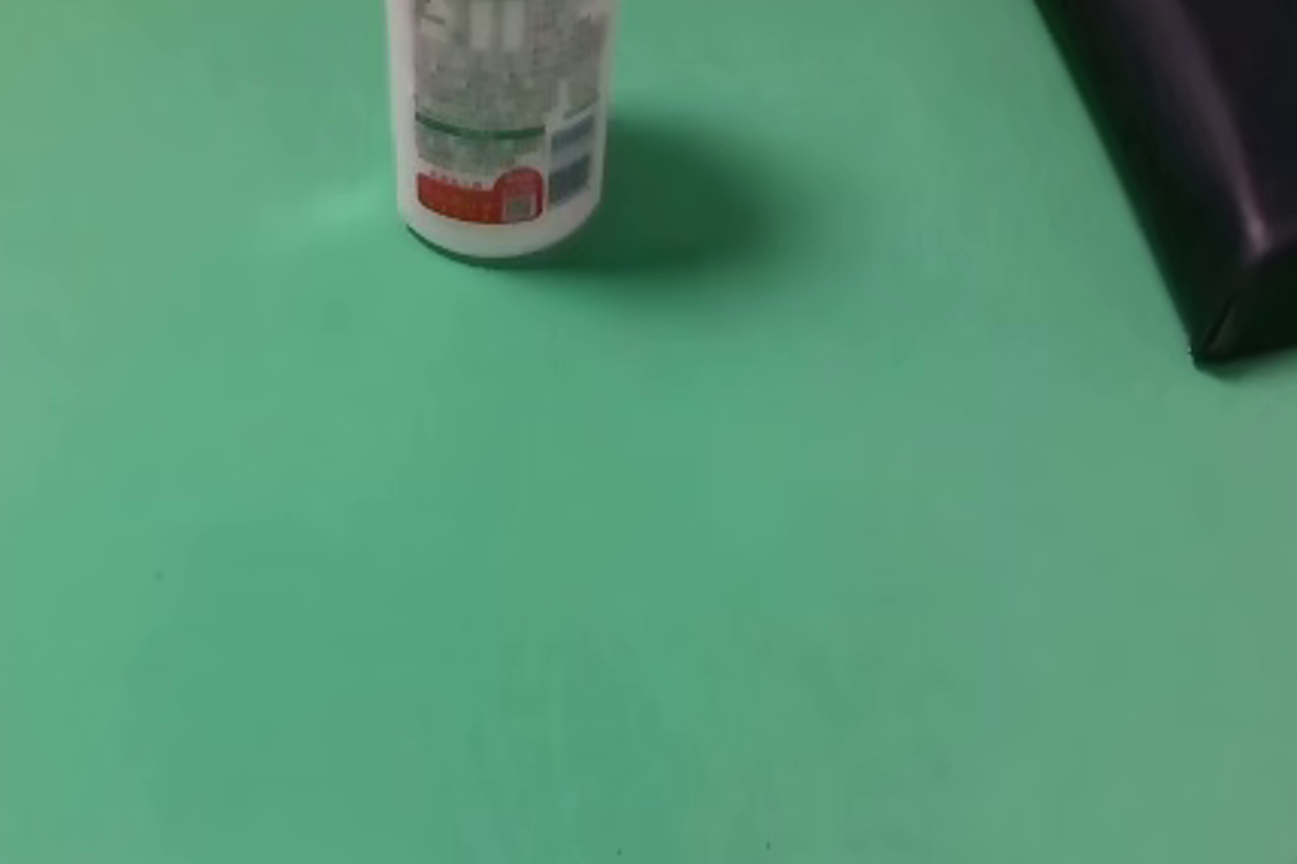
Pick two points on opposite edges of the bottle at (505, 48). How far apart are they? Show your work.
Actual size ≈ 4.8 cm
Edges: (389, 48), (610, 48)
Size in pixels = 610 − 389 = 221 px
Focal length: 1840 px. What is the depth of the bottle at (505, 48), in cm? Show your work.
Distance = focal length × actual size ÷ size in pixels = 1840 × 4.8 ÷ 221 = 40.0 cm
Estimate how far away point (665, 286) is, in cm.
44.6
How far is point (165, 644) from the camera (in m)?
0.399
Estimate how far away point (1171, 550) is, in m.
0.404
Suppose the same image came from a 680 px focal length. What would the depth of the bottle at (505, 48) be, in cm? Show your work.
Distance = focal length × actual size ÷ size in pixels = 680 × 4.8 ÷ 221 = 14.8 cm
